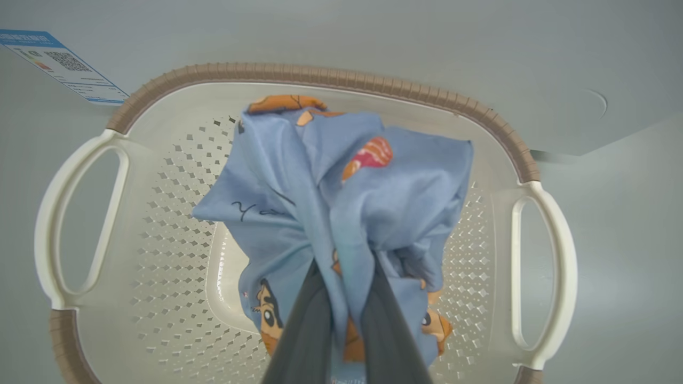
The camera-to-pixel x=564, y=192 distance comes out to 15.7 inches.
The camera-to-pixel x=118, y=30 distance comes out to 7.8 inches.
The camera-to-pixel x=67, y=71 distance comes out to 8.2 inches.
